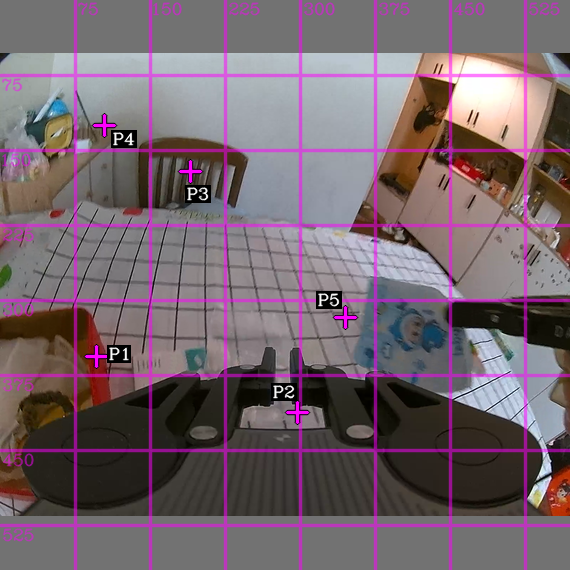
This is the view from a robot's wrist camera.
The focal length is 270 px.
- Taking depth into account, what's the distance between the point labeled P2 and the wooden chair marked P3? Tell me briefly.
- approx 104.7 cm
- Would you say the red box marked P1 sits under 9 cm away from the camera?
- No.
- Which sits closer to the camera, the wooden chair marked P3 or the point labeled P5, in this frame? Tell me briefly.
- It looks like the point labeled P5 is nearer.
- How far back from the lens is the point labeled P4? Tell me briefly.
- Around 75.5 cm.
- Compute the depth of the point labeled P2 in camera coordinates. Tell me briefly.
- Looks like 27.5 cm.
